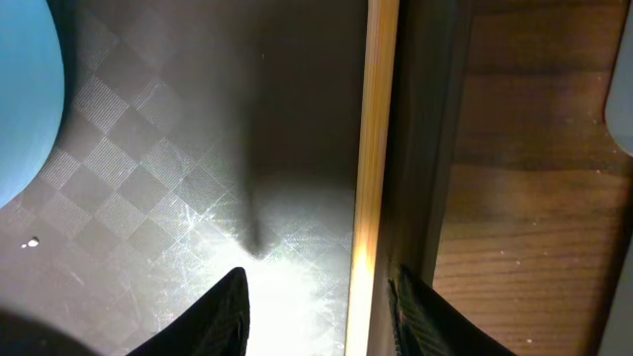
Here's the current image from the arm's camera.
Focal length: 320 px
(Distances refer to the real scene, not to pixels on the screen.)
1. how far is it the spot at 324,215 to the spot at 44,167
About 8.9 cm.
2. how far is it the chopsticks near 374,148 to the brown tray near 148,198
About 7.2 cm.
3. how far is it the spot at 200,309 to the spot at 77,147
About 6.7 cm.
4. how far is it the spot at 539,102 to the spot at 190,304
About 13.3 cm.
